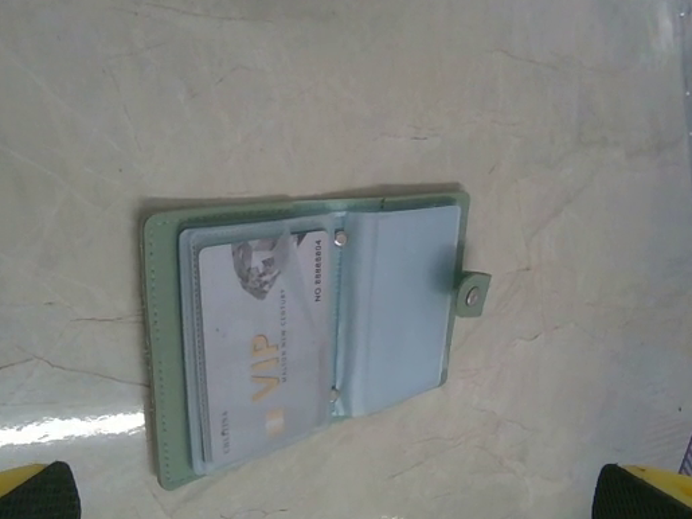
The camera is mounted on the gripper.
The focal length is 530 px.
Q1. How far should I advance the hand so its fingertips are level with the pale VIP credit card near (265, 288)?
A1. 10.6 cm.

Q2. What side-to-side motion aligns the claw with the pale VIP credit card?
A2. 2.4 cm to the left.

